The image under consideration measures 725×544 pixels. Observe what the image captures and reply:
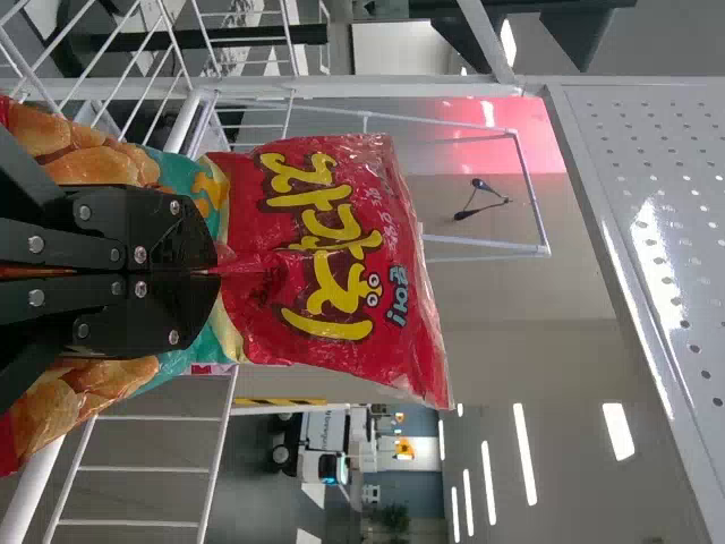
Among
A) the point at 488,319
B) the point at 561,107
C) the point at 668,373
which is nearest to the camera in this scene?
the point at 668,373

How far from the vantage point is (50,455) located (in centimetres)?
24.3

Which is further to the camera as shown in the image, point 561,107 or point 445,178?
point 445,178

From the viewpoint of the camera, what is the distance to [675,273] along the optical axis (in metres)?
0.296

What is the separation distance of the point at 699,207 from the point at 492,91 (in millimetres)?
208

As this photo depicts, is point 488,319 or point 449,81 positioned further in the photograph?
point 488,319

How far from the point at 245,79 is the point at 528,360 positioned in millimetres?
1476

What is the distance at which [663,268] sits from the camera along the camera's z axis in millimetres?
299

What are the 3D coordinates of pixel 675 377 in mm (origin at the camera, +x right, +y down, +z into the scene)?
(178, 63, 256)

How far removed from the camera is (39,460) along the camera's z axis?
23.8 cm

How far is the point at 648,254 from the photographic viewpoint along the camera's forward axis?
30.6cm

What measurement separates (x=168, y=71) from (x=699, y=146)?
2.355 m

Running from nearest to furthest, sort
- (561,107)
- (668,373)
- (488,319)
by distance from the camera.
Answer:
(668,373), (561,107), (488,319)

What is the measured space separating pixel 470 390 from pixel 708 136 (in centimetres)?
163.6

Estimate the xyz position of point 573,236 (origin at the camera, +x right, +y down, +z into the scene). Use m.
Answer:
(0.733, -0.118, 1.584)

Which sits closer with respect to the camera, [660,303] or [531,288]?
[660,303]

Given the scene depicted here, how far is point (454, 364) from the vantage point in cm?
165.8

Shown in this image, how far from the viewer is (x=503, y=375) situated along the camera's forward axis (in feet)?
5.707

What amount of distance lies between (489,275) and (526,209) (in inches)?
13.77

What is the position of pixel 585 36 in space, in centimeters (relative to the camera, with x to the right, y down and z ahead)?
(73.0, -78.3, 148.4)

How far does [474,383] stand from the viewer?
71.49 inches

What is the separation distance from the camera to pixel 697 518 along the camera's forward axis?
8.56 inches

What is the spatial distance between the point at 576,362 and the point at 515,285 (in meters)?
0.422
